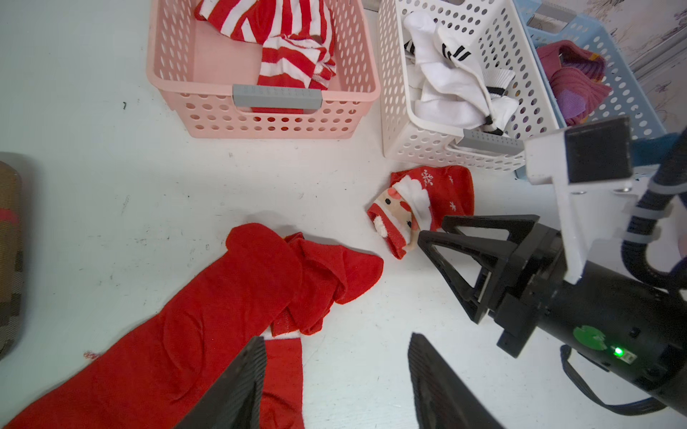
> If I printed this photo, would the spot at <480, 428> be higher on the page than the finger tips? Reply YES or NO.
NO
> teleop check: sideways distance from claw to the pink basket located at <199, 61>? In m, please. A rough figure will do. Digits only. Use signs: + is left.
0.18
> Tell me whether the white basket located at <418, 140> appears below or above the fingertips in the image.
above
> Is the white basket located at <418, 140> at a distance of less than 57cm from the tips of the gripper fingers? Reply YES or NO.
YES
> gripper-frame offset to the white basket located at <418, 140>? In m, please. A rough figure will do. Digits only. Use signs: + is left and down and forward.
[-0.09, -0.03, 0.22]
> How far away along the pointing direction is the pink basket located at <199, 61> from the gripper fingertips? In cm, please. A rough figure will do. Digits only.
29
